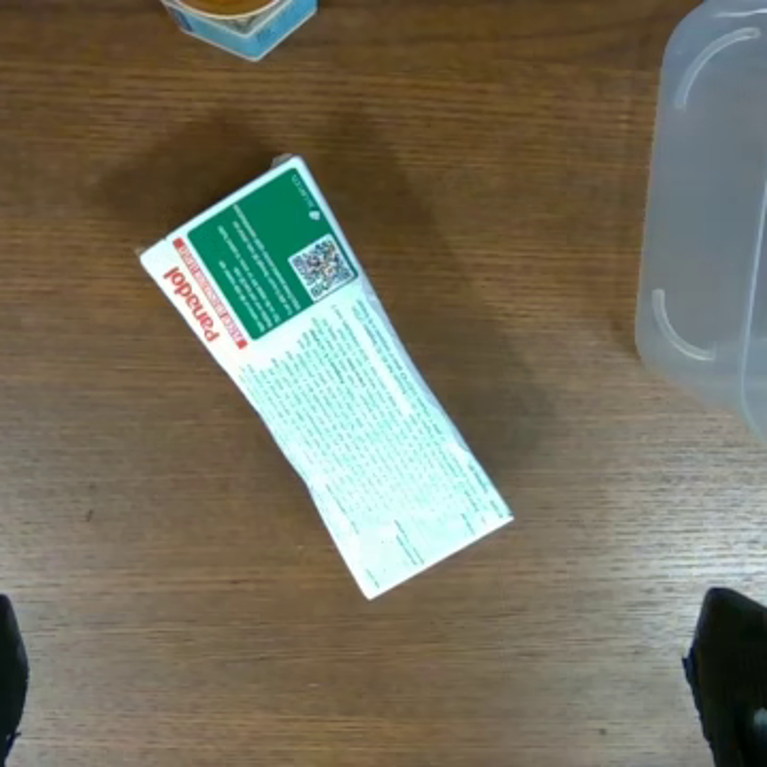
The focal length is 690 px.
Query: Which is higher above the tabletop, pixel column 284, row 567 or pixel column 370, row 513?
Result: Pixel column 370, row 513
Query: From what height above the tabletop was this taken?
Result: About 21.8 centimeters
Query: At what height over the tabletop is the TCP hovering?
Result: About 13.3 centimeters
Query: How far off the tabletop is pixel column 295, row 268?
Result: About 2.9 centimeters
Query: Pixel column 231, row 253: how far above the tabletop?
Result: About 2.9 centimeters
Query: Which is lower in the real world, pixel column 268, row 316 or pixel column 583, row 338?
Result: Pixel column 583, row 338
